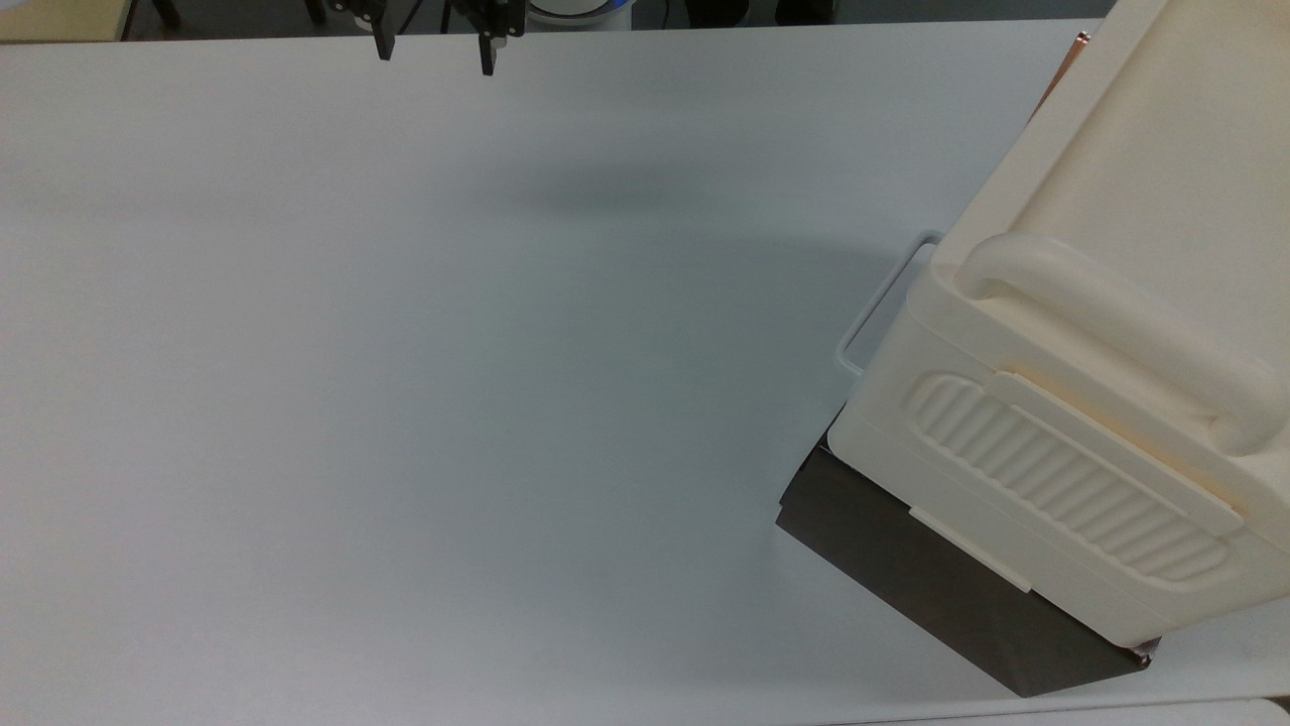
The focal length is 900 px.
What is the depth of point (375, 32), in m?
0.639
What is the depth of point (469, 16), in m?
0.609
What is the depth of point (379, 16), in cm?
63.3
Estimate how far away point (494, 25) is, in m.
0.623
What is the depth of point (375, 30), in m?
0.637
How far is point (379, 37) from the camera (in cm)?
64.3
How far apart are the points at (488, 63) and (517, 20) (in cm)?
5.1
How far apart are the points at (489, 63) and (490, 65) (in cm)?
0.2
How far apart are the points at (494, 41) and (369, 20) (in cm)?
8.7
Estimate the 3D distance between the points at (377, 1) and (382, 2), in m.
0.004
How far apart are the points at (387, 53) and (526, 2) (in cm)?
11.6
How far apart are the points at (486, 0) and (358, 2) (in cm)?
8.8
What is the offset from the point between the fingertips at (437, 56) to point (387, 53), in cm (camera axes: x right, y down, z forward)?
-3.5, 0.1, -0.9
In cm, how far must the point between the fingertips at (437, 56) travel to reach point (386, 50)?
3.7
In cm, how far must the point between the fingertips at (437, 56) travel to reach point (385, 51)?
3.8
